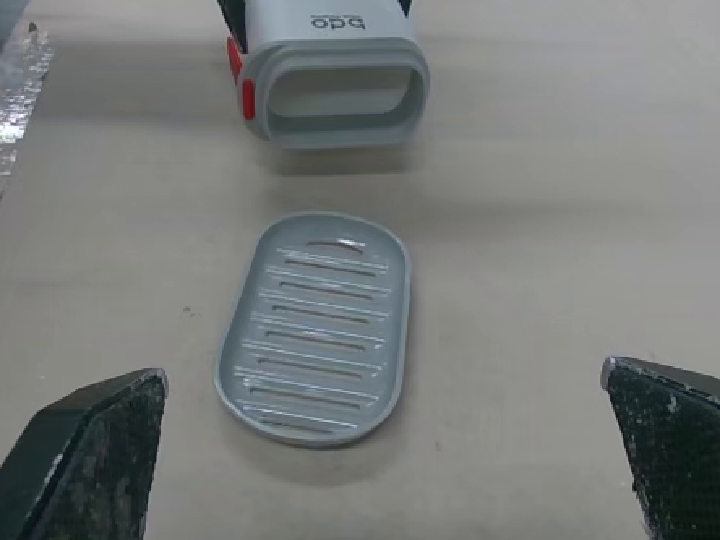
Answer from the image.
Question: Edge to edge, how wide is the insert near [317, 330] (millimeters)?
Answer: 56 mm

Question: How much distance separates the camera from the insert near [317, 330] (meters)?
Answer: 0.204 m

